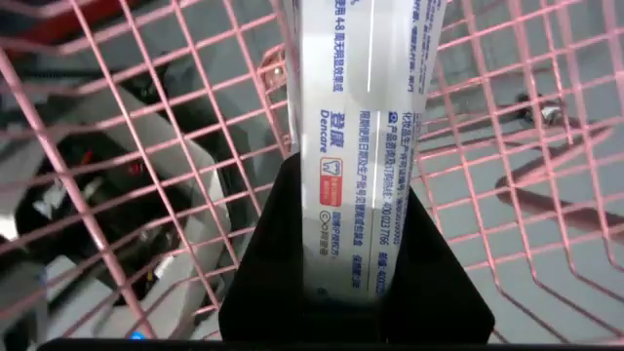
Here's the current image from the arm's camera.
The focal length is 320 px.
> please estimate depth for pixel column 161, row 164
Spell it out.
sixty-one centimetres
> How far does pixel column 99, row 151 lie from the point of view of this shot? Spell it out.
sixty-two centimetres
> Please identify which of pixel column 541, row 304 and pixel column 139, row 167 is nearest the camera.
pixel column 139, row 167
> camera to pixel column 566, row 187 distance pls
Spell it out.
seventy-eight centimetres
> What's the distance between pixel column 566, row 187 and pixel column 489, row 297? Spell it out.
thirty-five centimetres
